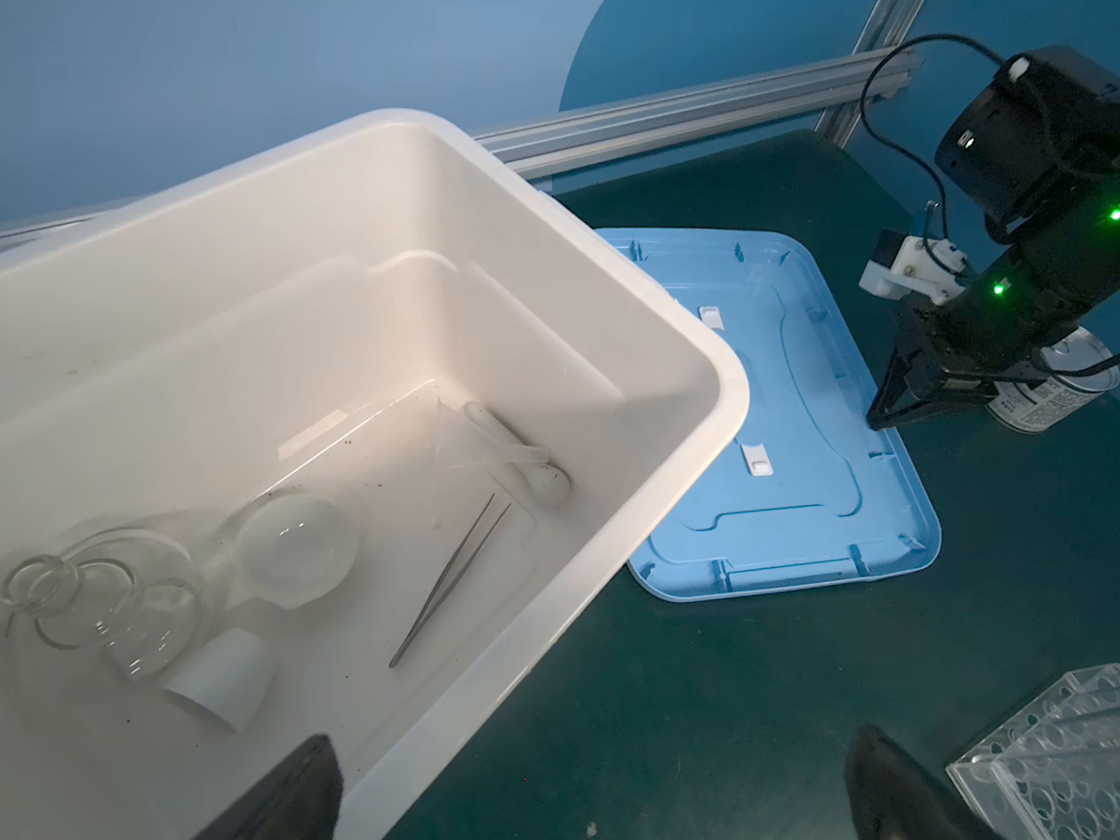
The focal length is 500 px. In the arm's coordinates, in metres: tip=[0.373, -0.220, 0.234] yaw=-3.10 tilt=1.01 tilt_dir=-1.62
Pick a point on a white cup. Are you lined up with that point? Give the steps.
White cup: at (221, 677)
Where the gripper would land if lowered straight down: (525, 777)
Error right in the image ≈ -0.156 m
Error up in the image ≈ 0.042 m
Image right, in the arm's axes = (cos(yaw), sin(yaw)) = (cos(-3.10), sin(-3.10)) = (-0.999, -0.042)
Image up, in the arm's axes = (-sin(yaw), cos(yaw)) = (0.042, -0.999)
Move = error right × image right + error up × image up = -0.156 × (-0.999, -0.042) + 0.042 × (0.042, -0.999) = (0.158, -0.035) m
Goal = tip + move = (0.373, -0.220) + (0.158, -0.035) = (0.531, -0.255) m
Length of the move = √(0.158² + (-0.035)²) = 0.162 m
Lined up (within 0.02 m)? 0.162 ≥ 0.02, so no
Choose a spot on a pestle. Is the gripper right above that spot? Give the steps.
Pestle: at (549, 485)
Where the gripper would land if lowered straight down: (525, 777)
Error right in the image ≈ 0.007 m
Error up in the image ≈ 0.160 m
Image right, in the arm's axes = (cos(yaw), sin(yaw)) = (cos(-3.10), sin(-3.10)) = (-0.999, -0.042)
Image up, in the arm's axes = (-sin(yaw), cos(yaw)) = (0.042, -0.999)
Move = error right × image right + error up × image up = 0.007 × (-0.999, -0.042) + 0.160 × (0.042, -0.999) = (0.000, -0.160) m
Goal = tip + move = (0.373, -0.220) + (0.000, -0.160) = (0.373, -0.380) m
Length of the move = √(0.000² + (-0.160)²) = 0.160 m
Lined up (within 0.02 m)? 0.160 ≥ 0.02, so no
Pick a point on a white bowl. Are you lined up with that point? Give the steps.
White bowl: at (295, 550)
Where the gripper would land if lowered straight down: (525, 777)
Error right in the image ≈ -0.146 m
Error up in the image ≈ 0.112 m
Image right, in the arm's axes = (cos(yaw), sin(yaw)) = (cos(-3.10), sin(-3.10)) = (-0.999, -0.042)
Image up, in the arm's axes = (-sin(yaw), cos(yaw)) = (0.042, -0.999)
Move = error right × image right + error up × image up = -0.146 × (-0.999, -0.042) + 0.112 × (0.042, -0.999) = (0.151, -0.106) m
Goal = tip + move = (0.373, -0.220) + (0.151, -0.106) = (0.524, -0.326) m
Length of the move = √(0.151² + (-0.106)²) = 0.184 m
Lined up (within 0.02 m)? 0.184 ≥ 0.02, so no
